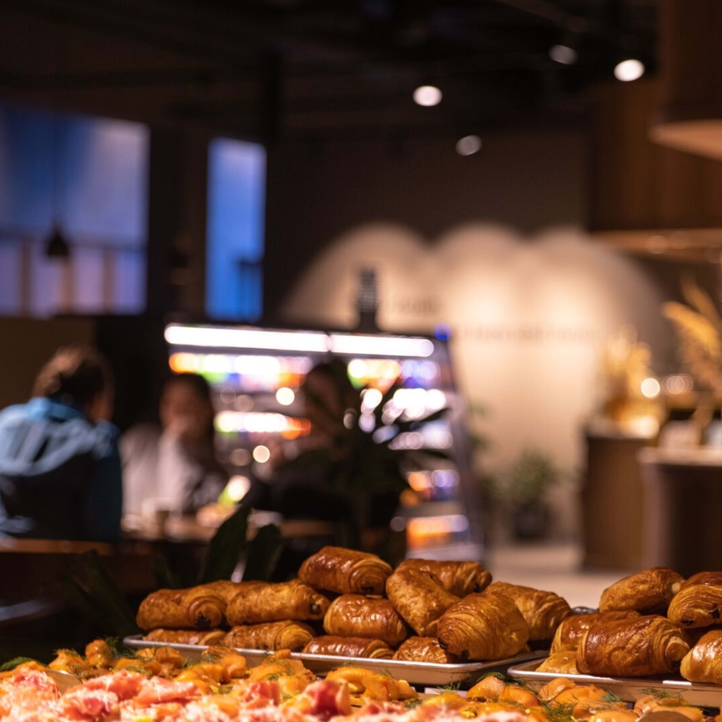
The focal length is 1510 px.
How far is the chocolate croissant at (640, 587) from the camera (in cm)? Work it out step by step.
Edge pixels: (603, 591), (678, 590)
True size ≈ 11.0 cm
Size in the image = √((678 - 603)² + (591 - 590)²) = 75 px
Distance from the camera = focal length · true size / size in the image = 1510 · 11.0 / 75 = 221.5 cm
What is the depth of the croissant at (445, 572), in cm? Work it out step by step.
Edge pixels: (399, 567), (489, 572)
True size ≈ 14.5 cm
Size in the image = √((489 - 399)² + (572 - 567)²) = 90 px
Distance from the camera = focal length · true size / size in the image = 1510 · 14.5 / 90 = 243.3 cm
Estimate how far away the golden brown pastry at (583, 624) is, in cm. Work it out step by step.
Edge pixels: (551, 654), (631, 610)
True size ≈ 13.1 cm
Size in the image = √((631 - 551)² + (654 - 610)²) = 91 px
Distance from the camera = focal length · true size / size in the image = 1510 · 13.1 / 91 = 217.4 cm
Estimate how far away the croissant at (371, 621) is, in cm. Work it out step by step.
Edge pixels: (325, 614), (409, 630)
True size ≈ 12.9 cm
Size in the image = √((409 - 325)² + (630 - 614)²) = 86 px
Distance from the camera = focal length · true size / size in the image = 1510 · 12.9 / 86 = 226.5 cm
